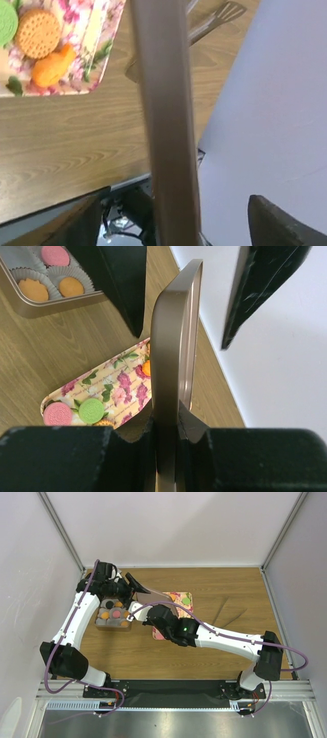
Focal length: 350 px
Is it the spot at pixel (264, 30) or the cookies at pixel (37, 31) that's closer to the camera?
The cookies at pixel (37, 31)

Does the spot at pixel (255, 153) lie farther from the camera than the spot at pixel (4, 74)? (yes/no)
Yes

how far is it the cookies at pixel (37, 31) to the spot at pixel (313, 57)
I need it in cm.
Approximately 62.4 cm

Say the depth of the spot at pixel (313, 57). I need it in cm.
Approximately 77.6 cm

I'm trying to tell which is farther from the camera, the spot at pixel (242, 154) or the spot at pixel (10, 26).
The spot at pixel (242, 154)

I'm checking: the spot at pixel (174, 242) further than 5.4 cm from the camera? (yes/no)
Yes

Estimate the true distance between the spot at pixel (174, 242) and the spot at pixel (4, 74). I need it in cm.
Approximately 32.2 cm

